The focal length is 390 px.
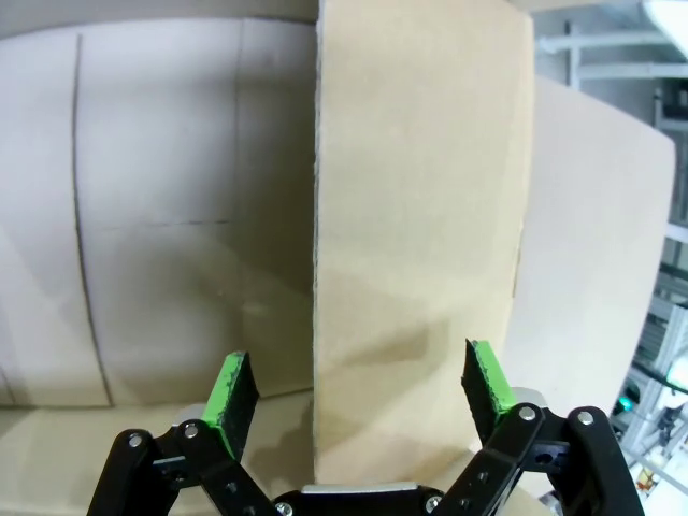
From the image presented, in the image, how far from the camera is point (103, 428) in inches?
8.10

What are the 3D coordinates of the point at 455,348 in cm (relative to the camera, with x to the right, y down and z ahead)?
(4.8, 3.5, 16.5)

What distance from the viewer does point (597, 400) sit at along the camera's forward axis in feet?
1.539

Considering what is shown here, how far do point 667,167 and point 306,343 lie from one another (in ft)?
1.724

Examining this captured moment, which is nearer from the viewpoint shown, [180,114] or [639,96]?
[180,114]

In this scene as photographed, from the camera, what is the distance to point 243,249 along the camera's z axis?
0.748 ft

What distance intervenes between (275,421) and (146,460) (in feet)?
0.542

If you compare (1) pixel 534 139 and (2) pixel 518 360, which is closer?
(1) pixel 534 139

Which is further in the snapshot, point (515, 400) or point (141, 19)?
point (141, 19)

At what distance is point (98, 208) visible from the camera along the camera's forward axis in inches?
7.47

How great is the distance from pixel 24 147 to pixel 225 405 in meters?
0.191

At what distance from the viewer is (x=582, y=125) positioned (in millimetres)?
309

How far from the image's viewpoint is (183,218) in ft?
0.691

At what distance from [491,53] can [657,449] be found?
1842mm

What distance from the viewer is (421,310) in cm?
14.9

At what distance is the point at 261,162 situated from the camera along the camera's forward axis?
0.217m

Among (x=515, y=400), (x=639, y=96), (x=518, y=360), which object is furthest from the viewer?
(x=639, y=96)

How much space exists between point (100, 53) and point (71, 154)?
0.196ft

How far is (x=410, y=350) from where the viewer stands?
0.505 feet

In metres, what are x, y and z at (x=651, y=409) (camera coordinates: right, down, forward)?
(1.122, 0.515, 1.045)

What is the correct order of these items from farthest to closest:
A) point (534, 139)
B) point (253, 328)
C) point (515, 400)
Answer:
point (534, 139) → point (253, 328) → point (515, 400)

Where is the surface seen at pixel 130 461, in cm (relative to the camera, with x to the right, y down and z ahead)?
(-5.4, 4.9, 8.0)

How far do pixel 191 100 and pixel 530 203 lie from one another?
0.890 feet
